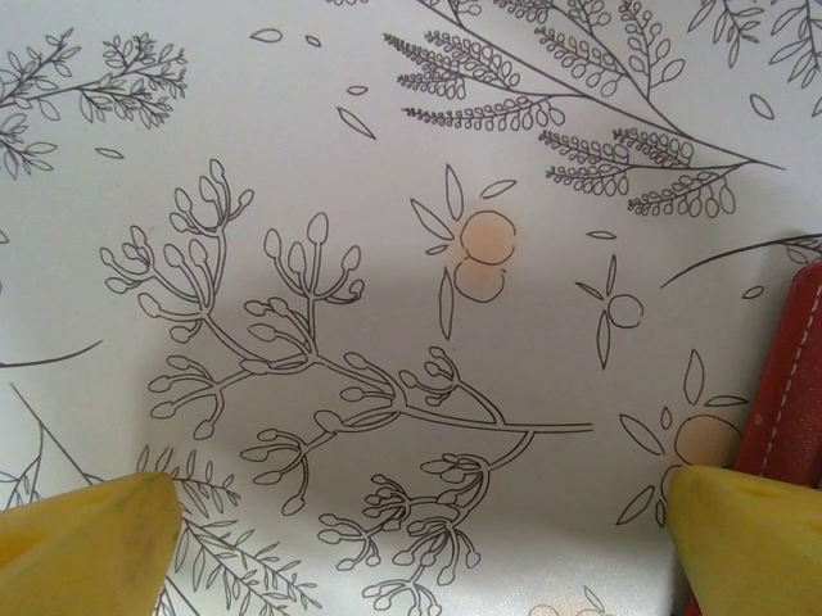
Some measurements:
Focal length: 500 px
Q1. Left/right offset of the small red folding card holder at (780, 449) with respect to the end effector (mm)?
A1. right 65 millimeters

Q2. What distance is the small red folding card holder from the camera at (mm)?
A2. 90 millimeters

